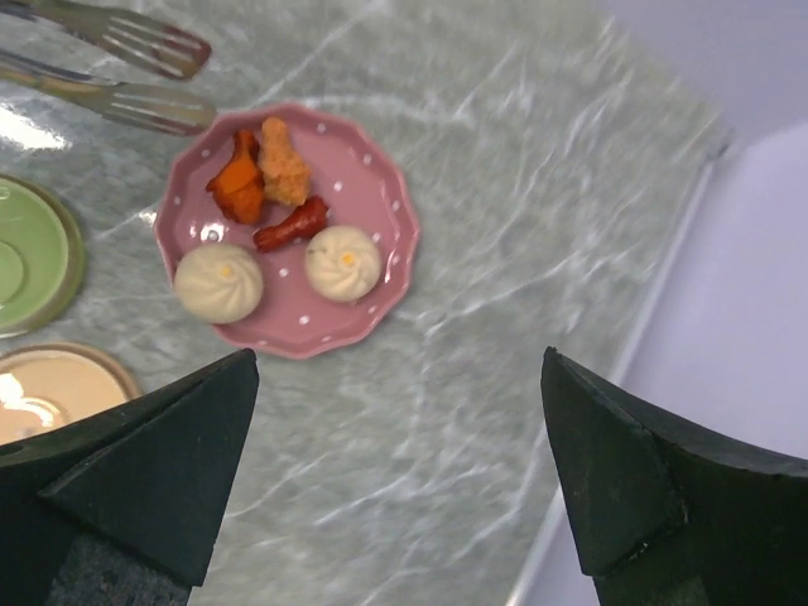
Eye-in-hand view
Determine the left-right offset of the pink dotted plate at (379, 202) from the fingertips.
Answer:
left: 25 mm
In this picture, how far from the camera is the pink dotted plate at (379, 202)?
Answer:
416 mm
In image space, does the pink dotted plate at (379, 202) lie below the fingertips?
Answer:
no
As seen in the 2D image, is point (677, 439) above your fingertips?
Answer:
no
